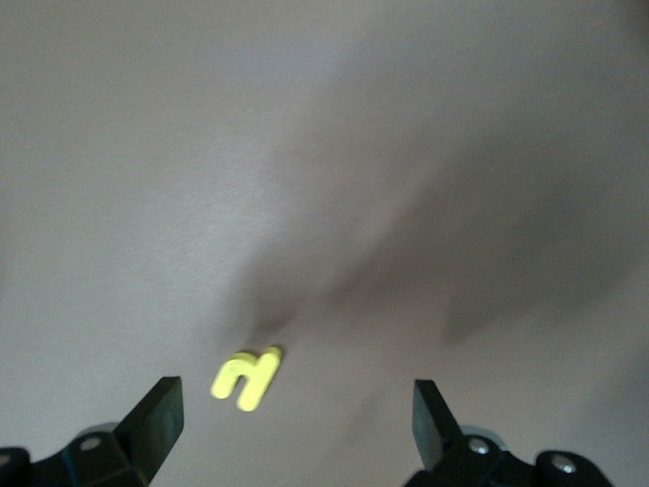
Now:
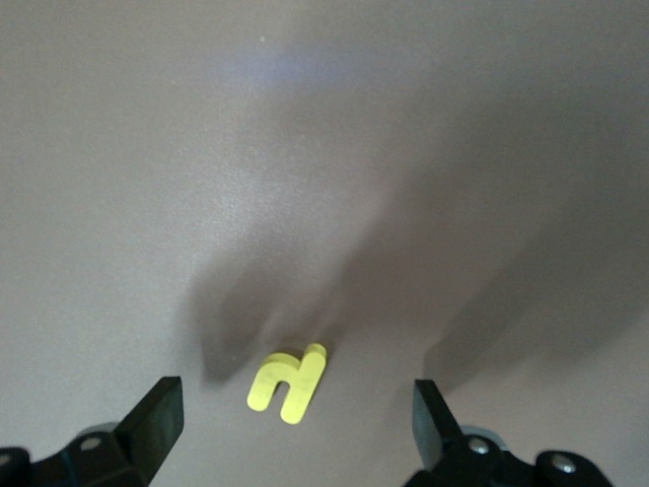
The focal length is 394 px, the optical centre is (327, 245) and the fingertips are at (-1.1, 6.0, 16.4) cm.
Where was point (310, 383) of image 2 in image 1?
[264, 377]
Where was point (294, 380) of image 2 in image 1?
[252, 375]
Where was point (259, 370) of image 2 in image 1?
[224, 366]
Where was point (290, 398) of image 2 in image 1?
[248, 389]
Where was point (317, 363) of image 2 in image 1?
[272, 362]
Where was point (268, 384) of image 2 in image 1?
[230, 377]
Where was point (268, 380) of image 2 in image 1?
[231, 374]
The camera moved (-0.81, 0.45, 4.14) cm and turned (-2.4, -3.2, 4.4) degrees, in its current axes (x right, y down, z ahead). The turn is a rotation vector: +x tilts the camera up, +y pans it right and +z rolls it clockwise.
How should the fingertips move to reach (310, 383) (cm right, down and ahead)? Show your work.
In image 1: (264, 377)
Lens distortion: small
Without the rotation = (264, 377) rotated by (2.4, 3.2, -4.4) degrees = (297, 362)
Shift in y = 362 - 383 = -21 px
Pixels from centre = 362 - 245 = 117 px
Depth = (focal length * move down - pixels from centre * move ahead) / shift = (394 * 0.45 - 117 * 4.14) / (-21) = (177.3 - 484.38) / (-21) = -307.08 / (-21) = 14.6 cm
Right of the camera = (x - centre x) * depth / focal length = (310 - 327) * 14.6 / 394 = -0.6 cm
Down from the camera = (y - centre y) * depth / focal length = (383 - 245) * 14.6 / 394 = 5.1 cm
From the fingertips = (right, down, depth) - fingertips = (-0.6, 5.1, 14.6) - (-1.1, 6.0, 16.4) = (0.5, -0.9, -1.8) cm
Between the fingers? maybe
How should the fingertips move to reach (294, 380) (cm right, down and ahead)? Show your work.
In image 1: (252, 375)
Lens distortion: small
Without the rotation = (252, 375) rotated by (2.4, 3.2, -4.4) degrees = (285, 360)
Shift in y = 360 - 380 = -20 px
Pixels from centre = 360 - 245 = 115 px
Depth = (focal length * move down - pixels from centre * move ahead) / shift = (394 * 0.45 - 115 * 4.14) / (-20) = (177.3 - 476.1) / (-20) = -298.8 / (-20) = 14.9 cm
Right of the camera = (x - centre x) * depth / focal length = (294 - 327) * 14.9 / 394 = -1.2 cm
Down from the camera = (y - centre y) * depth / focal length = (380 - 245) * 14.9 / 394 = 5.1 cm
From the fingertips = (right, down, depth) - fingertips = (-1.2, 5.1, 14.9) - (-1.1, 6.0, 16.4) = (-0.1, -0.9, -1.5) cm
Between the fingers? yes
